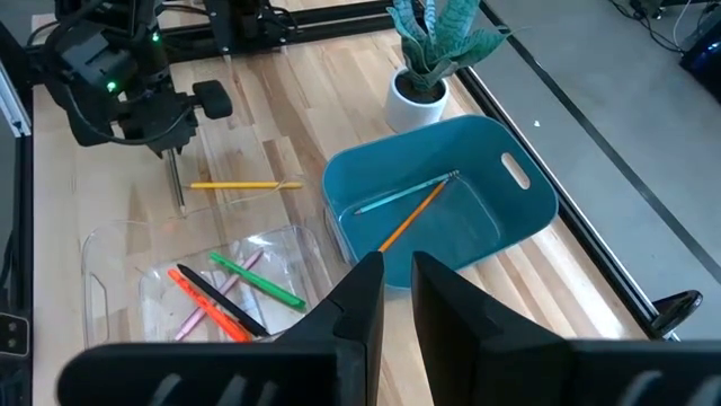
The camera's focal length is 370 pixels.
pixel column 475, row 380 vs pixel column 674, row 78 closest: pixel column 475, row 380
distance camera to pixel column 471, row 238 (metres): 0.55
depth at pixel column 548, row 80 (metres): 2.16
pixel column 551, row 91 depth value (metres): 2.11
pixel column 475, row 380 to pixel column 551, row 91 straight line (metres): 2.40
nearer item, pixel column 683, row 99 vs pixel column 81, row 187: pixel column 81, row 187
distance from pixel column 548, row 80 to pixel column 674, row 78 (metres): 0.93
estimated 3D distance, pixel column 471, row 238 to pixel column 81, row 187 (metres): 0.57
